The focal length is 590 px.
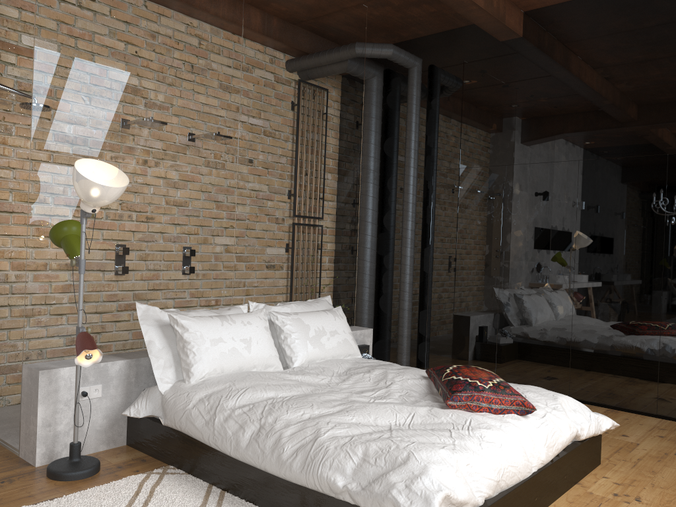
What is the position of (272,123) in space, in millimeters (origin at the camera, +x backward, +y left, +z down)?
(-4431, 497, -982)

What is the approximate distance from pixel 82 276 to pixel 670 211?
412 centimetres

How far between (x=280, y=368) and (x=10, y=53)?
2.83 meters

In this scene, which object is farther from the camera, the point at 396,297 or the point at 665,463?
the point at 396,297

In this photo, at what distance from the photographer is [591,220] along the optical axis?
190 inches

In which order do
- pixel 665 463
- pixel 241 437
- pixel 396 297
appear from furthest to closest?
pixel 396 297 → pixel 665 463 → pixel 241 437

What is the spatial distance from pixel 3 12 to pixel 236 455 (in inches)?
133

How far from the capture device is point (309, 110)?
4.73 m

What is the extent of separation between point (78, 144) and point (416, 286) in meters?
3.57

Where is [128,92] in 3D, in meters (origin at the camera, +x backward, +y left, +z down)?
(-3.54, 1.27, -0.97)

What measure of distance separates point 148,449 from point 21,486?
2.12 ft

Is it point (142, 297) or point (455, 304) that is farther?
point (455, 304)

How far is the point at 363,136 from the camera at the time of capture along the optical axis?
6060mm

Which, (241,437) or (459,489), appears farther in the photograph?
(241,437)

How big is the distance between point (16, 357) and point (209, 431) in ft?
6.74

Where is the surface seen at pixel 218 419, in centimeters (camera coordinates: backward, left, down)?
(-286, 58, 81)

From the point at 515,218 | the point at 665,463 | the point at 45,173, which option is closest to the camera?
the point at 45,173

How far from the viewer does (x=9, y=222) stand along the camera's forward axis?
403 centimetres

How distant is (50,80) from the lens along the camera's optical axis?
3.19m

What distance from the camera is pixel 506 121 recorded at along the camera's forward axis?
5.31 meters

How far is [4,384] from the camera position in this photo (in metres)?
4.05

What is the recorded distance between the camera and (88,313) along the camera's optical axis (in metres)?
3.40

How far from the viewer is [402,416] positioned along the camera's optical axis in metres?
2.80
